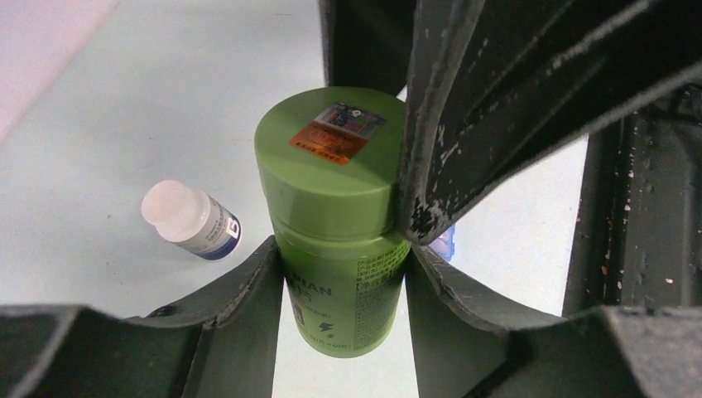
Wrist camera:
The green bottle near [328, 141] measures 3.6 cm across.
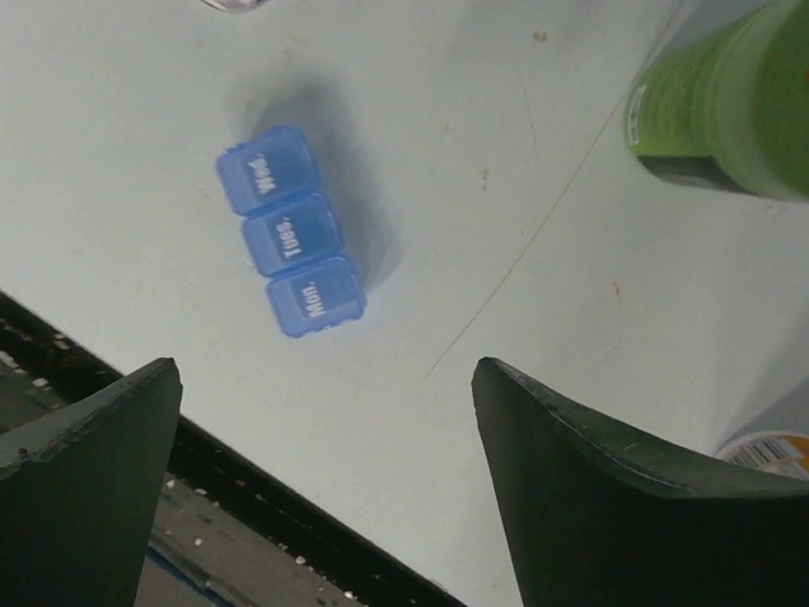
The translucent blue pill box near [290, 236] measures 2.7 cm across.
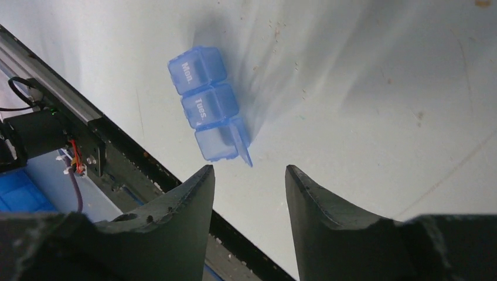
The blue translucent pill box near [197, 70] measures 4.3 cm across.
